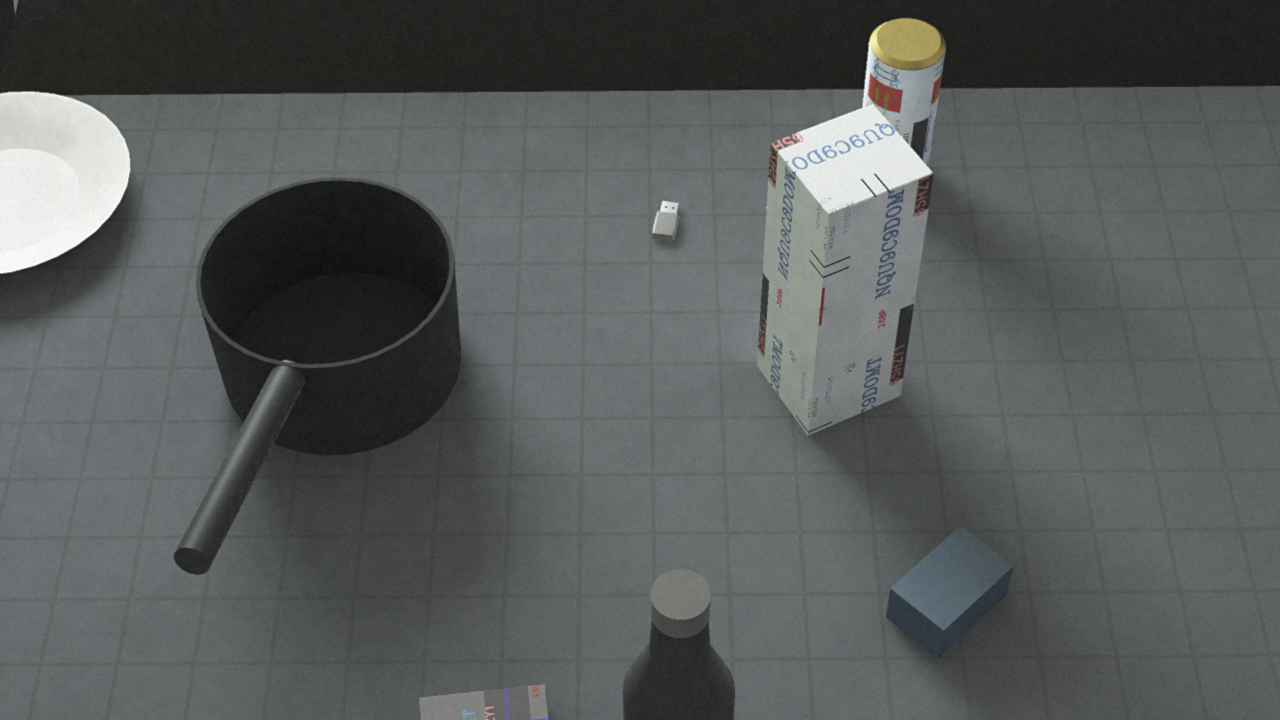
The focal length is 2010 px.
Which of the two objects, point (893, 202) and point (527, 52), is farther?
point (527, 52)

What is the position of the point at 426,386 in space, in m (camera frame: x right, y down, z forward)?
(-0.142, 0.018, 1.341)

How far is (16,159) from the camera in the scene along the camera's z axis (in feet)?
5.003

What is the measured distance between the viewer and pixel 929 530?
4.289 feet

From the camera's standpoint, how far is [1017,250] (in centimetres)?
146.5

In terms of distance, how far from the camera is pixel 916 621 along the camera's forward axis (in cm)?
123.9

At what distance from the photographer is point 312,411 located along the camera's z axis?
1311 millimetres

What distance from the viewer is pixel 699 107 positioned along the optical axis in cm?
156.3

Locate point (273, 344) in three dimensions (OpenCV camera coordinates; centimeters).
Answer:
(-25.6, -1.1, 140.6)

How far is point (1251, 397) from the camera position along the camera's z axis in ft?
4.516

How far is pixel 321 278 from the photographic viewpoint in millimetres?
1446

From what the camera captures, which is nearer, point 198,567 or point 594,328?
point 198,567

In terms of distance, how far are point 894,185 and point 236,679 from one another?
19.77 inches

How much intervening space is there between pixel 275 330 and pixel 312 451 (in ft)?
0.368

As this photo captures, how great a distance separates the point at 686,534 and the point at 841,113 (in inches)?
16.31

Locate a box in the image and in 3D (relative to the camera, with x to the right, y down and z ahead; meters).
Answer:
[841,266], at (0.124, -0.057, 1.236)

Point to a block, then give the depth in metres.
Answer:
(949, 591), 1.238 metres

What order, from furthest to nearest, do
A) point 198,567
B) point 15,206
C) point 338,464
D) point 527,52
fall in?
point 527,52, point 15,206, point 338,464, point 198,567

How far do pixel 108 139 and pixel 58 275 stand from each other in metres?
0.122
